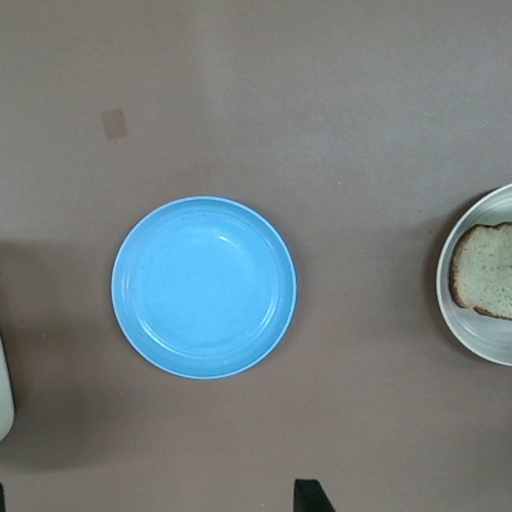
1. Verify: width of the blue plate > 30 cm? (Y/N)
N
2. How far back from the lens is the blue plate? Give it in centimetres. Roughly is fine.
~54 cm
